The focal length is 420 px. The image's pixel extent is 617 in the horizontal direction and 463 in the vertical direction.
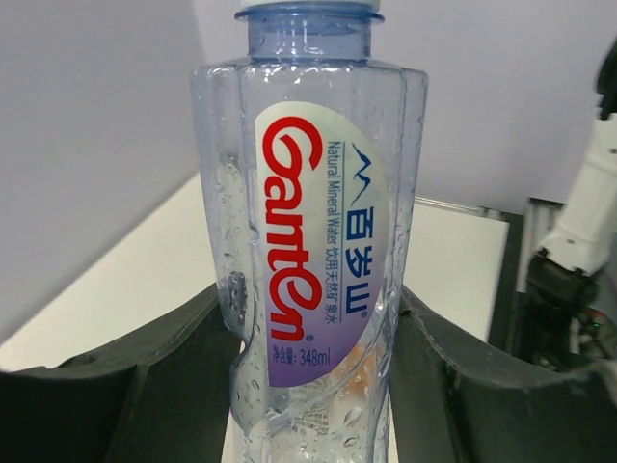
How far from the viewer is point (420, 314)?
103mm

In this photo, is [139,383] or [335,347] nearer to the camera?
[139,383]

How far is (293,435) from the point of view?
0.339 ft

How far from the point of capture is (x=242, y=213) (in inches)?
3.43

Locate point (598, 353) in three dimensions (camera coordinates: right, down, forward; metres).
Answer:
(0.408, 0.172, 0.561)

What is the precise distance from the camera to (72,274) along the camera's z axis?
77.7 cm

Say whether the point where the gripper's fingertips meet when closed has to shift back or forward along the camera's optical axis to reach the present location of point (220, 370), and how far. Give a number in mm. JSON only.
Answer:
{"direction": "back", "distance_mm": 34}

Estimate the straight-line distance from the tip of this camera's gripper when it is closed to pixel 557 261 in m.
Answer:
0.474

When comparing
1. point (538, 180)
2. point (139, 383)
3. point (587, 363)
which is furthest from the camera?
point (538, 180)

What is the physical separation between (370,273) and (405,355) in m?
0.028

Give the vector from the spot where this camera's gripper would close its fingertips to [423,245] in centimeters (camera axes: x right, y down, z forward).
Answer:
(21.3, 0.7, 61.7)

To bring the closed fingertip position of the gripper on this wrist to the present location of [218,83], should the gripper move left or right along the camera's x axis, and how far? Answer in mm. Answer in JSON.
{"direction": "left", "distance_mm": 19}

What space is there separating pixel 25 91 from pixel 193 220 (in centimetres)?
35.9

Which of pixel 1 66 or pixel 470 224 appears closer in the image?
pixel 1 66

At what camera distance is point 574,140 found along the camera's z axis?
2.351 feet

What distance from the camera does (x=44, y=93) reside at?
655 millimetres

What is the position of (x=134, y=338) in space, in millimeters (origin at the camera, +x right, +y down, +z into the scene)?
(-37, 23, 90)

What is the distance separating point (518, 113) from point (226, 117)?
2.564 ft

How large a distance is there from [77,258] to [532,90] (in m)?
0.863

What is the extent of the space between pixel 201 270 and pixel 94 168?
26.5 centimetres

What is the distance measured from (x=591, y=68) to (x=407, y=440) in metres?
0.755

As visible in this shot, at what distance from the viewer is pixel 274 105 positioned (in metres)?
0.076

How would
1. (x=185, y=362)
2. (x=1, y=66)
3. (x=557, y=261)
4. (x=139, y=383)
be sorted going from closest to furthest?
(x=139, y=383), (x=185, y=362), (x=557, y=261), (x=1, y=66)

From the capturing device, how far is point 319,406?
0.323 feet

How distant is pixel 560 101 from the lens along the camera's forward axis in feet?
2.260

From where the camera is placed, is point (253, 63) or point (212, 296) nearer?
point (253, 63)

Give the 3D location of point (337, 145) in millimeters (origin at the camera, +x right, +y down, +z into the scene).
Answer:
(6, -16, 77)
